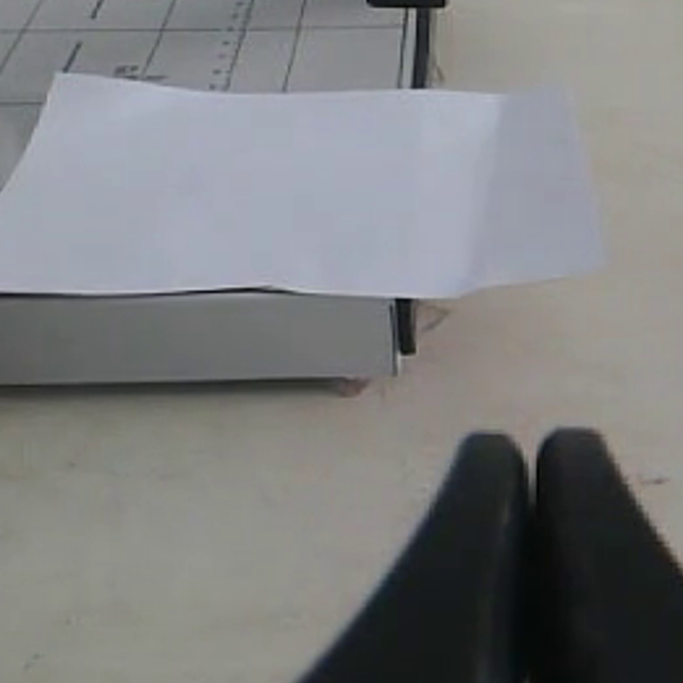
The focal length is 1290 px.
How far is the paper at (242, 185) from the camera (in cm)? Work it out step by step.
Real size: about 18.1 cm
Edge pixels: (7, 184), (593, 188)
Size in pixels = sqrt((593 - 7)^2 + (188 - 184)^2) = 586 px
Depth = focal length * real size / size in pixels = 1290 * 18.1 / 586 = 39.8 cm
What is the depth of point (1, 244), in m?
0.377
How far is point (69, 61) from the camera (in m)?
0.464
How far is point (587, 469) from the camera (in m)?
0.108
